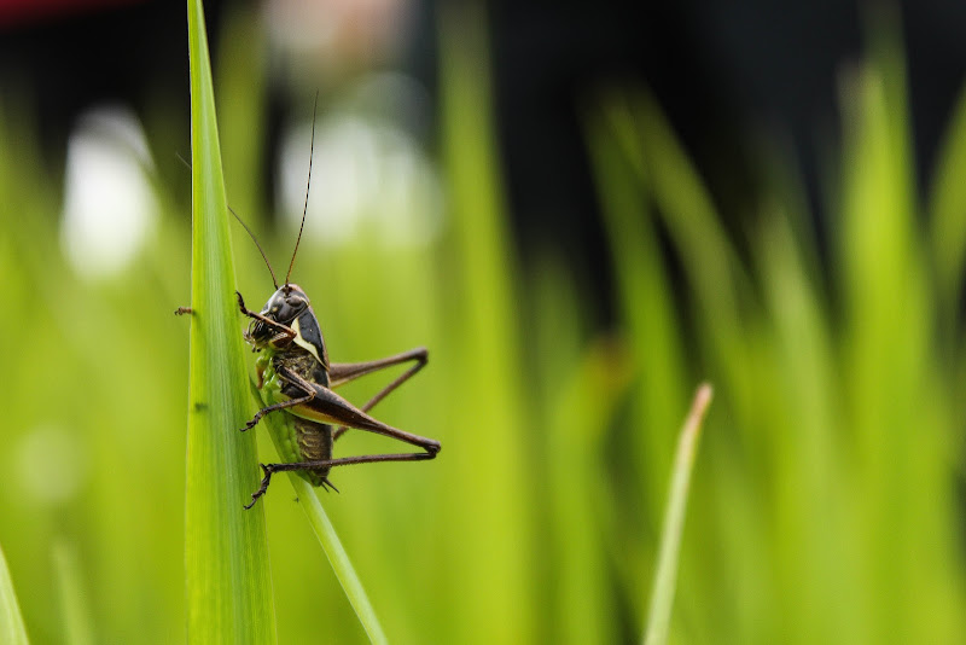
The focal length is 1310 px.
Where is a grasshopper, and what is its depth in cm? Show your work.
Pixel: (314, 383)
Edge pixels: (242, 220), (336, 488)
Size in pixels = √((336 - 242)² + (488 - 220)²) = 284 px
True size ≈ 2.4 cm
Distance from the camera = focal length · true size / size in pixels = 1310 · 2.4 / 284 = 11.1 cm
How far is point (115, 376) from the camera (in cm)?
14.7
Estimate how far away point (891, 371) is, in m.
0.122
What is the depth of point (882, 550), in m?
0.121
